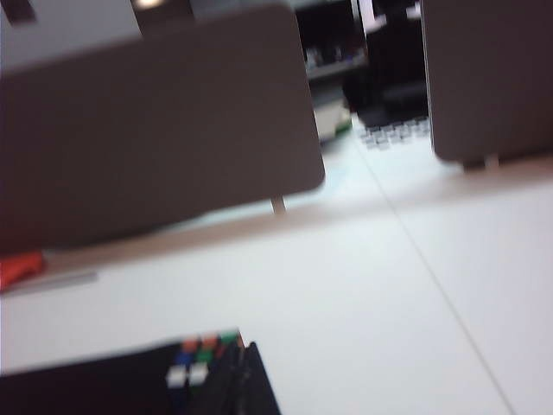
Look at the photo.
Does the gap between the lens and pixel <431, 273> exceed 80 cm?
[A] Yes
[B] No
[B]
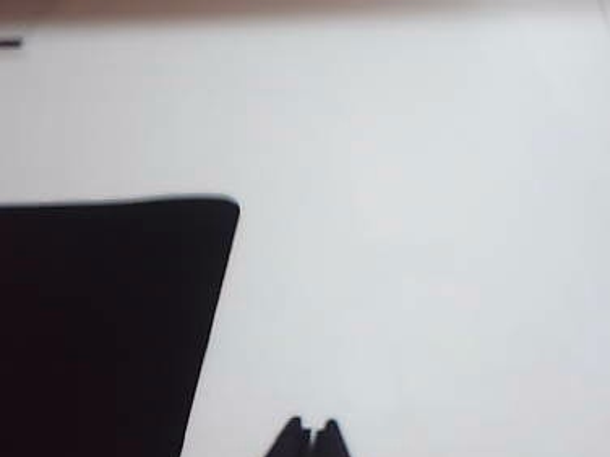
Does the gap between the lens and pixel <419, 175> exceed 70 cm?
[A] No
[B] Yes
[A]
